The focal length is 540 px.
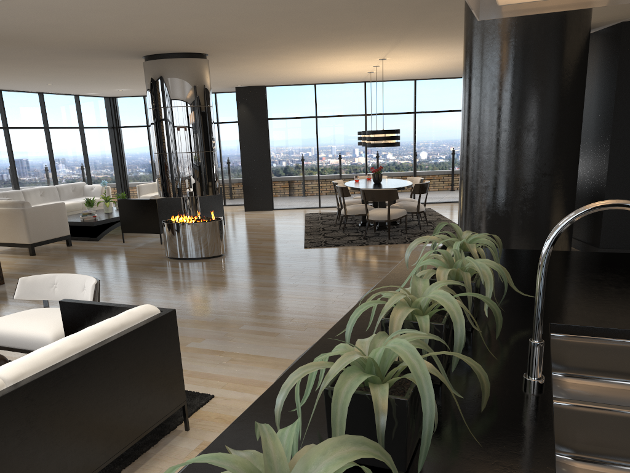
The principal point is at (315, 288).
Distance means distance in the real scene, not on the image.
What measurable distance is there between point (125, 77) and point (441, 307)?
960 centimetres

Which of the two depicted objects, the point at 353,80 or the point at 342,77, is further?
the point at 353,80

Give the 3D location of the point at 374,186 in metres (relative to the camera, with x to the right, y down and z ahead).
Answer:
(1.02, -1.73, 9.20)

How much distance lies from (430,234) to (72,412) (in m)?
7.24

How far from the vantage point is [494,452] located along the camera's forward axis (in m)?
0.99

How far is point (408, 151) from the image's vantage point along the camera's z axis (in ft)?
40.5

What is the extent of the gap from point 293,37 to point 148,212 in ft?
13.1

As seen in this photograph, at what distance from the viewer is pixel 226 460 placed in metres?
0.64

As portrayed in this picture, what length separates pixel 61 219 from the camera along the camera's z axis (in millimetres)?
8990

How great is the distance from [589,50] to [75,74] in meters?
7.59

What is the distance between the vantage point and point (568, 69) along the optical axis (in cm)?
334

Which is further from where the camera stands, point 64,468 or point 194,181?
point 194,181

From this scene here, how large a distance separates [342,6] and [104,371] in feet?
12.9

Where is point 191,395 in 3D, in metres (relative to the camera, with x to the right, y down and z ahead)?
(-0.82, 0.71, 3.59)

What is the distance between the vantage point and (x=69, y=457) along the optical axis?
236 cm

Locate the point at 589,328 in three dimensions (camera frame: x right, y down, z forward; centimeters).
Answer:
(80, 12, 159)

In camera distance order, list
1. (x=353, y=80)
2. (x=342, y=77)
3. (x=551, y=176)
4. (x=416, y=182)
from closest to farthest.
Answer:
1. (x=551, y=176)
2. (x=416, y=182)
3. (x=342, y=77)
4. (x=353, y=80)

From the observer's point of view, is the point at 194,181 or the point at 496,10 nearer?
the point at 496,10

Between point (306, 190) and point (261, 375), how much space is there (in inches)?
362

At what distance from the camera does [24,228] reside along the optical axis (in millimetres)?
8419

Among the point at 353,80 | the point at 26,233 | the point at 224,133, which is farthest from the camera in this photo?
the point at 224,133

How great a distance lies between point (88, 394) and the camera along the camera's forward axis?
2439 millimetres

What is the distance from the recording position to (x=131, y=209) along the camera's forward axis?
29.8 feet
